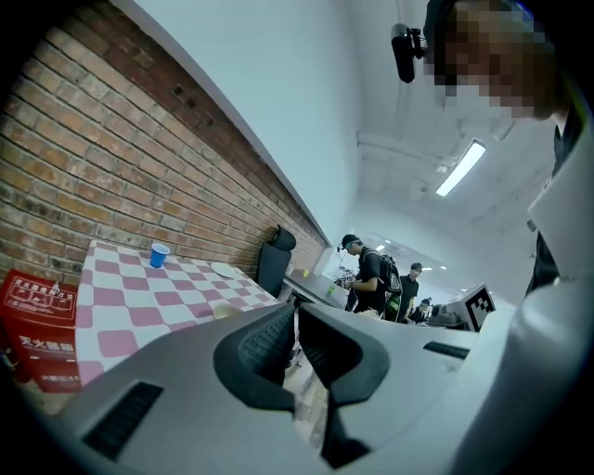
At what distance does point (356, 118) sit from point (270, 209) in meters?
1.75

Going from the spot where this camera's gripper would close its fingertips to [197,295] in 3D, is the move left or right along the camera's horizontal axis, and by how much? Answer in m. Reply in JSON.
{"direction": "left", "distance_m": 0.390}

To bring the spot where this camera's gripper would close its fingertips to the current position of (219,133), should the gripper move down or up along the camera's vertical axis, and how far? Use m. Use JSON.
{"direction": "up", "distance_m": 0.551}

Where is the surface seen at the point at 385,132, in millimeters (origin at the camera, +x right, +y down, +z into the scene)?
(1442, -1704, 1748)

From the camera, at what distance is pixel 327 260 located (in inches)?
130.41

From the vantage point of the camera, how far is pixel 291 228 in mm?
1545

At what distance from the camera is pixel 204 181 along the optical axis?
590 millimetres

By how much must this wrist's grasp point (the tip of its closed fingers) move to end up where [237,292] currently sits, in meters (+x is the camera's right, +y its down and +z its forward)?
(-0.306, 0.227, 0.538)

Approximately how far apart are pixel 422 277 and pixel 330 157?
4.17 metres

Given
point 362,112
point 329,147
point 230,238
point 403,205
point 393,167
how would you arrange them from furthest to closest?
point 403,205 > point 393,167 > point 362,112 > point 329,147 > point 230,238

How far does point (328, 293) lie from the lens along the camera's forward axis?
1669mm

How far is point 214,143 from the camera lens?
54.2cm

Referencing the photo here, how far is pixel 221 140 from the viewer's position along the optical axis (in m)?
0.56

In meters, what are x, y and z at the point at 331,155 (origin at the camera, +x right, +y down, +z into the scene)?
(0.365, -0.851, 1.325)

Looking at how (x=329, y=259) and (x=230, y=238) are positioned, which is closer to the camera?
(x=230, y=238)

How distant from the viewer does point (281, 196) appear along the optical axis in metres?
1.16

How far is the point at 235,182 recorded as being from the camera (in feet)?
2.43

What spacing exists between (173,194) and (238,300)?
0.56m

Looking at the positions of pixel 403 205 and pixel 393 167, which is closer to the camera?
pixel 393 167

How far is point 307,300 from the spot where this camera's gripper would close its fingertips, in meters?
1.41

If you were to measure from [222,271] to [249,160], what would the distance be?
2.227ft

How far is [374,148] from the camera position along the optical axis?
1.83 m

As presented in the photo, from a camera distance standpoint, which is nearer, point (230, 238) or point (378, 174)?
point (230, 238)

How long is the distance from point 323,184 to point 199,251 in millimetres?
1283

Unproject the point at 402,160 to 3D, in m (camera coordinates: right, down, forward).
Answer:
(1.926, -1.407, 2.028)

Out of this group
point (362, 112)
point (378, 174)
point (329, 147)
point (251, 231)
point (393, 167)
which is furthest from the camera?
point (378, 174)

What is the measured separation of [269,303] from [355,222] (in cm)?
328.4
